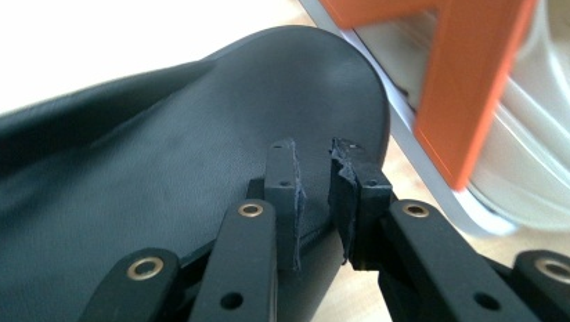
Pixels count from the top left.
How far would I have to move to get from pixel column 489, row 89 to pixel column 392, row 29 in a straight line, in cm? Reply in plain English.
From pixel column 489, row 89 to pixel column 392, row 29 it is 5.9 cm.
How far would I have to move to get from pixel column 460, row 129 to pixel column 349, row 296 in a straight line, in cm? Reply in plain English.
From pixel column 460, row 129 to pixel column 349, row 296 it is 8.8 cm.
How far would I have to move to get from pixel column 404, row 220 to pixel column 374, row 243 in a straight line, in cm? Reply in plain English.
From pixel column 404, row 220 to pixel column 374, row 243 it is 1.5 cm.
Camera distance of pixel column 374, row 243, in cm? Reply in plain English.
From where the picture was taken, pixel column 374, row 243 is about 8.1 cm away.
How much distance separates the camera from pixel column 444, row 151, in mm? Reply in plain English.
Pixel column 444, row 151 lies at roughly 144 mm from the camera.
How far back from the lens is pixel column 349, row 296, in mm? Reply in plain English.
Along the camera's viewing axis, pixel column 349, row 296 is 128 mm out.
